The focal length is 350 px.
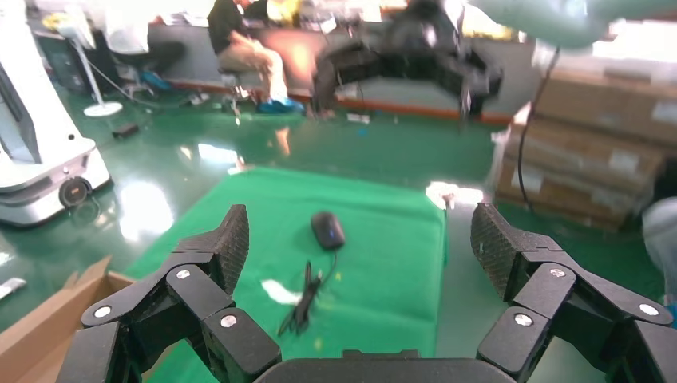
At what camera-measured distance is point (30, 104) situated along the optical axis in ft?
5.716

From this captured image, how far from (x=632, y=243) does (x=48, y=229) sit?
9.453 feet

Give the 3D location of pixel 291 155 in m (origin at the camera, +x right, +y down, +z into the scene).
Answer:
(-0.336, -0.287, 2.460)

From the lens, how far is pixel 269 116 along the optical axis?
301.8cm

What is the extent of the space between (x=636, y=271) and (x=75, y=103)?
4.411 metres

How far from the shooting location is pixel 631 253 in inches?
61.07

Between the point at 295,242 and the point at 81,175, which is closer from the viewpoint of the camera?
the point at 295,242

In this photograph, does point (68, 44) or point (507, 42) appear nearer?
point (507, 42)

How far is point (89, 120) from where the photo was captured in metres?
2.979

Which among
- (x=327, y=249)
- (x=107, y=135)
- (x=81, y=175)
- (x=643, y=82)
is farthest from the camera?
(x=107, y=135)

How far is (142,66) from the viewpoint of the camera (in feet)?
11.815

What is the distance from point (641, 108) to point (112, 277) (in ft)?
6.101

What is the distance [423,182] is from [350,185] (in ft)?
4.485

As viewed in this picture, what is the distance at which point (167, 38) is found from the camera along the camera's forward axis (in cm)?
344.1

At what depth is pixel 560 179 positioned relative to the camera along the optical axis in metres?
1.677

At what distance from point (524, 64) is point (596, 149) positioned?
119.6cm

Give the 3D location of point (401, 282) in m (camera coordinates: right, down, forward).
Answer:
(0.108, 0.149, 0.600)

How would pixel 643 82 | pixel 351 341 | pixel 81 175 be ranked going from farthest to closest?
1. pixel 81 175
2. pixel 643 82
3. pixel 351 341

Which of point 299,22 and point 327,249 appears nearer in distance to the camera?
point 327,249

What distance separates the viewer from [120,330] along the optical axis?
0.085 metres

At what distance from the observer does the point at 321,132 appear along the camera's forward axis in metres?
2.756

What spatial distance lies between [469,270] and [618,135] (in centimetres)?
86.0

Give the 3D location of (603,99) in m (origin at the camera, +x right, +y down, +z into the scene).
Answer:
(1.112, -0.406, 1.445)
